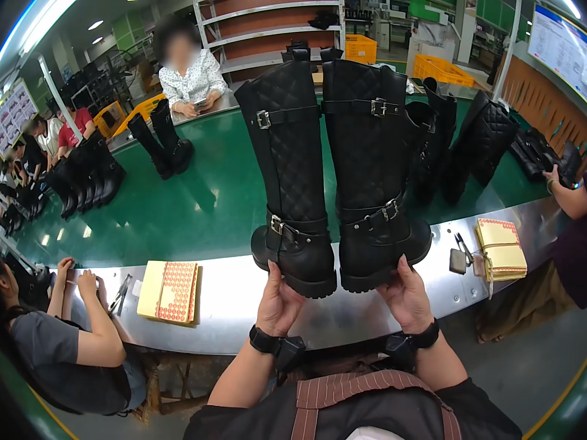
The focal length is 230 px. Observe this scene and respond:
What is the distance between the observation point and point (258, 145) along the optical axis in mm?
309

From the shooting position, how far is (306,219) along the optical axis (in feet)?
0.962

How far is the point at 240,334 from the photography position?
434 millimetres

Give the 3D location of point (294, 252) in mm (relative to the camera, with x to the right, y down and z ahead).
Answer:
(1, 45, 314)

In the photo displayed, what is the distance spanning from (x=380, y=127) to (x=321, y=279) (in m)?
0.216

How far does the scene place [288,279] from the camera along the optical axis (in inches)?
13.00

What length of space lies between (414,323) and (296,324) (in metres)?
0.288

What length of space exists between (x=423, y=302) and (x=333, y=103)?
30.7 cm

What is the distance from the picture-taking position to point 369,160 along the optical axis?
26.4 cm

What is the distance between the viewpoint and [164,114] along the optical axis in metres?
0.634

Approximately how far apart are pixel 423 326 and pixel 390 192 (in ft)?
0.719

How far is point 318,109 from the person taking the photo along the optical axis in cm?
23.0

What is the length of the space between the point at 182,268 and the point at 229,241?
0.152 m

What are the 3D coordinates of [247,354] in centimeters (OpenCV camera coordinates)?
(-8.0, 23.0, 32.8)

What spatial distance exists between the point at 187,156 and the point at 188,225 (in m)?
0.341

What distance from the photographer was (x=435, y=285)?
1.450ft

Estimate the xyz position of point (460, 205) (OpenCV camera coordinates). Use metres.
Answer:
(0.558, -0.045, 0.600)

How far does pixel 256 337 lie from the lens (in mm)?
328
